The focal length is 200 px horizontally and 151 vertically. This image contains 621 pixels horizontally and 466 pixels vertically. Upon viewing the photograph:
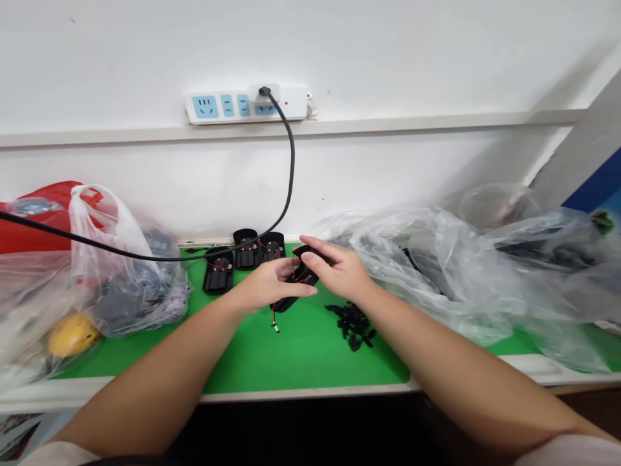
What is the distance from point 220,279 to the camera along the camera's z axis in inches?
14.86

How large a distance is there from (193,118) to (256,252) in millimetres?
352

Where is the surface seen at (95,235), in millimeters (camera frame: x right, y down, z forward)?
(-300, 5, 239)

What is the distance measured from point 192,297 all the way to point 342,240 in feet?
1.173

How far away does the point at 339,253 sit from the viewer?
293 millimetres

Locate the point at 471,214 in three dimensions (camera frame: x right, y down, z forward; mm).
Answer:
(352, -55, 524)

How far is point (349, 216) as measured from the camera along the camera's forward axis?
19.22 inches

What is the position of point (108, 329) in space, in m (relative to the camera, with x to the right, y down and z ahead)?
(-0.287, 0.183, 0.246)

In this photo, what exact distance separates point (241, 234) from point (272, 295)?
0.293m

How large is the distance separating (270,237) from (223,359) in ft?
1.051

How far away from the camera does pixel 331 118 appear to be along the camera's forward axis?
355 millimetres

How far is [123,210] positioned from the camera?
242 millimetres

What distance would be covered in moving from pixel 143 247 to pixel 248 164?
0.271 m

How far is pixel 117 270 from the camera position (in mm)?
254

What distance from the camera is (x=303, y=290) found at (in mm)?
277

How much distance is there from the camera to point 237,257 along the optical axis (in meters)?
0.446

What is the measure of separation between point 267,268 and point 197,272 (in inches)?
8.97

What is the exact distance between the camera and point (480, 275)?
0.366 metres
